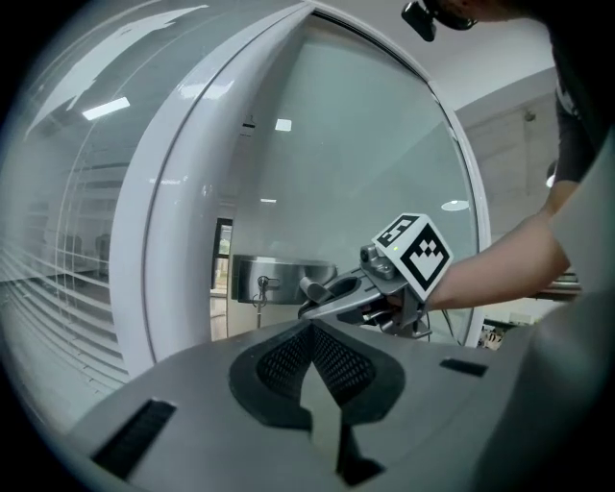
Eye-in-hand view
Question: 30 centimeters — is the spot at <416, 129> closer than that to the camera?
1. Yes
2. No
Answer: 2

